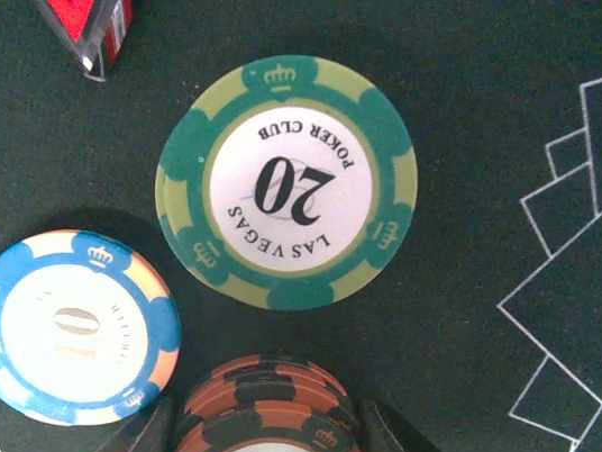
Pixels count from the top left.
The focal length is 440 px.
Before the grasp: does the green chip located at <286, 177> fit within a 1.1 inches grip aperture?
nope

What is the direct line distance between the green chip located at <286, 177> and the blue-white chip located at <72, 328>? Give it in inches. Roughly is fine. Tell me briefly.
It's about 2 inches.

Depth reading at the blue-white chip located at <72, 328>? Give it in inches. Roughly is fine. Tell me briefly.
I'd say 3 inches.

